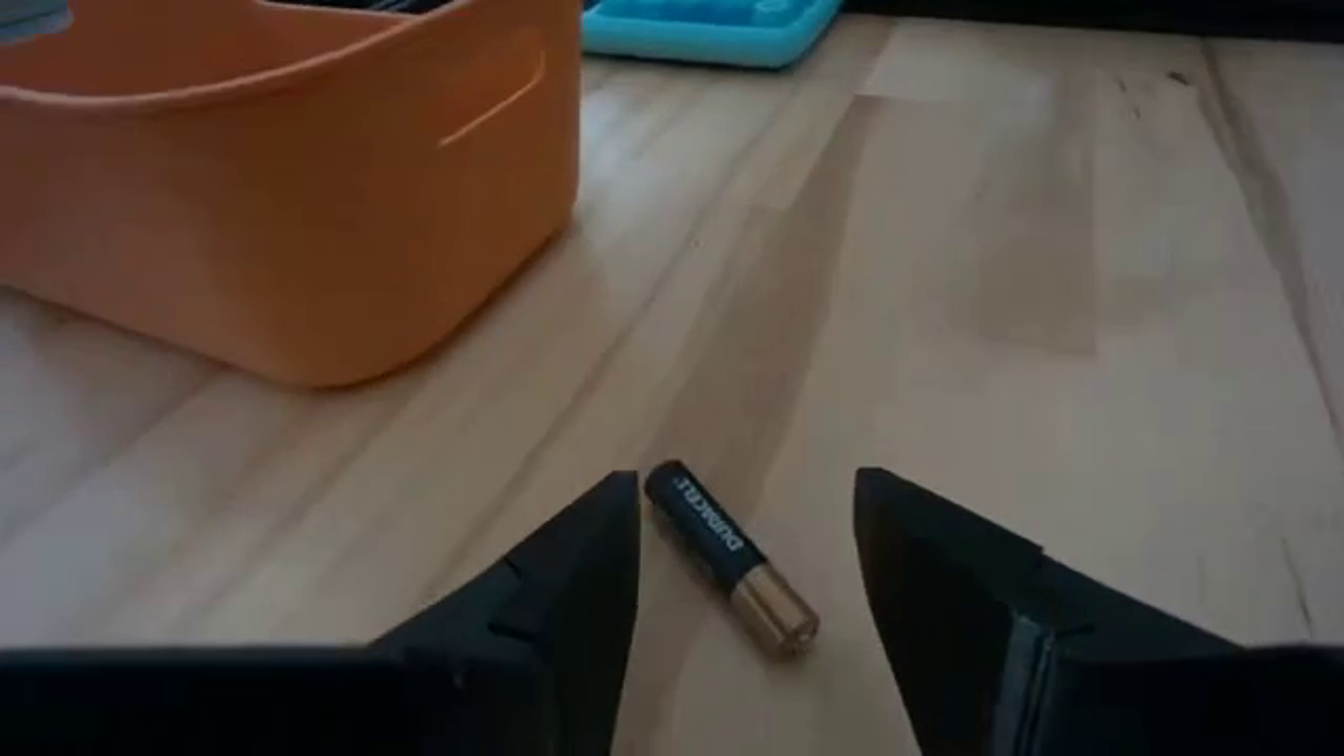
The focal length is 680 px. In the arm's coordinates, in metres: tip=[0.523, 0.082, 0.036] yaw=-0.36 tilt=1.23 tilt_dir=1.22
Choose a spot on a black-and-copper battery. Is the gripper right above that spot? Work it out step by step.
Black-and-copper battery: at (771, 610)
Going straight down, the gripper lands at: (735, 564)
Offset right in the image ~ 0.006 m
Offset up in the image ~ -0.007 m
Image right, in the arm's axes = (cos(yaw), sin(yaw)) = (cos(-0.36), sin(-0.36)) = (0.936, -0.352)
Image up, in the arm's axes = (-sin(yaw), cos(yaw)) = (0.352, 0.936)
Move = offset right * image right + offset up * image up = 0.006 * (0.936, -0.352) + (-0.007) * (0.352, 0.936) = (0.003, -0.009) m
New position = tip + move = (0.523, 0.082) + (0.003, -0.009) = (0.526, 0.073) m
Distance to move = sqrt(0.003**2 + (-0.009)**2) = 0.009 m
Lined up (within 0.02 m)? 0.009 < 0.02, so yes
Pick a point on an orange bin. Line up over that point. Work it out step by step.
Orange bin: at (290, 169)
Going straight down, the gripper lands at: (735, 564)
Offset right in the image ~ -0.079 m
Offset up in the image ~ 0.046 m
Image right, in the arm's axes = (cos(yaw), sin(yaw)) = (cos(-0.36), sin(-0.36)) = (0.936, -0.352)
Image up, in the arm's axes = (-sin(yaw), cos(yaw)) = (0.352, 0.936)
Move = offset right * image right + offset up * image up = -0.079 * (0.936, -0.352) + 0.046 * (0.352, 0.936) = (-0.058, 0.071) m
New position = tip + move = (0.523, 0.082) + (-0.058, 0.071) = (0.465, 0.153) m
Distance to move = sqrt((-0.058)**2 + 0.071**2) = 0.092 m
Lined up before moving (within 0.02 m)? 0.092 >= 0.02, so no
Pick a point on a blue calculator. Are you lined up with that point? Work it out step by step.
Blue calculator: at (740, 32)
Going straight down, the gripper lands at: (735, 564)
Offset right in the image ~ 0.018 m
Offset up in the image ~ 0.261 m
Image right, in the arm's axes = (cos(yaw), sin(yaw)) = (cos(-0.36), sin(-0.36)) = (0.936, -0.352)
Image up, in the arm's axes = (-sin(yaw), cos(yaw)) = (0.352, 0.936)
Move = offset right * image right + offset up * image up = 0.018 * (0.936, -0.352) + 0.261 * (0.352, 0.936) = (0.109, 0.238) m
New position = tip + move = (0.523, 0.082) + (0.109, 0.238) = (0.632, 0.320) m
Distance to move = sqrt(0.109**2 + 0.238**2) = 0.262 m
Lined up (within 0.02 m)? 0.262 >= 0.02, so no
